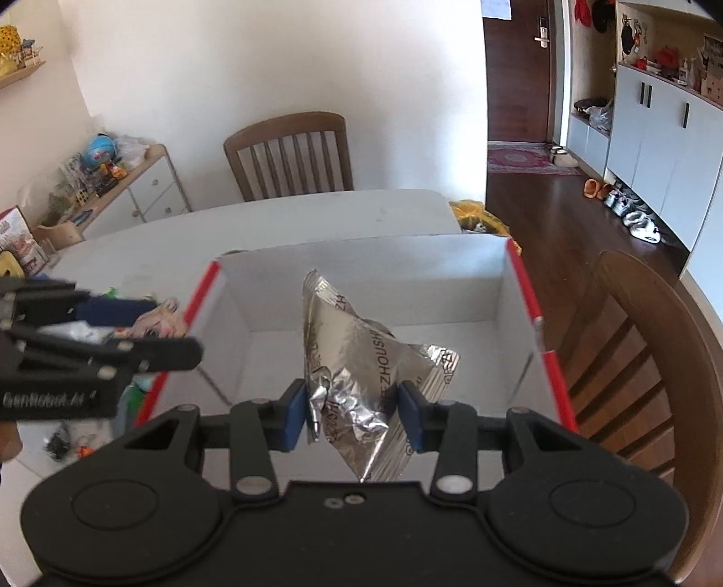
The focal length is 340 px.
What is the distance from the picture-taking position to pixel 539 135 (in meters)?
2.348

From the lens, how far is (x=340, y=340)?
4.81 inches

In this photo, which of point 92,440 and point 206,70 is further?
point 206,70

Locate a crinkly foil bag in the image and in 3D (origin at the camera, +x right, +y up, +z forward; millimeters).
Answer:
(363, 372), at (1, -28, 121)

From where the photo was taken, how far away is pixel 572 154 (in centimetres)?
217.5

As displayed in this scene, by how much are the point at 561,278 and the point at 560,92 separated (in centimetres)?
179.3

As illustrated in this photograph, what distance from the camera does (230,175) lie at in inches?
48.78

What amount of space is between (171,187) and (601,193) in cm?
242.0

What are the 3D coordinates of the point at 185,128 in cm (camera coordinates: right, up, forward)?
(-67.6, 64.8, 108.6)

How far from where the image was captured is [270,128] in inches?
40.78

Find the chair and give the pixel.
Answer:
(646, 362)

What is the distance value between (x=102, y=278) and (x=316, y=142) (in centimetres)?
82.5

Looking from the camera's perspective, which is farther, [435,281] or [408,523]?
[435,281]

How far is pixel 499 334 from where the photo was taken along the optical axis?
29.6 cm

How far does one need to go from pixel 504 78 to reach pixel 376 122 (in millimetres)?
1771

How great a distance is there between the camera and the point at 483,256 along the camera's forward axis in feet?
0.882

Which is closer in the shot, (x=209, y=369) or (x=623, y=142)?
(x=209, y=369)

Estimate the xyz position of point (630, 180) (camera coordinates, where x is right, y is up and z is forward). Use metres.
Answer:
(1.657, 0.721, 1.534)

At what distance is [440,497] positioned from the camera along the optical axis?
0.053 m
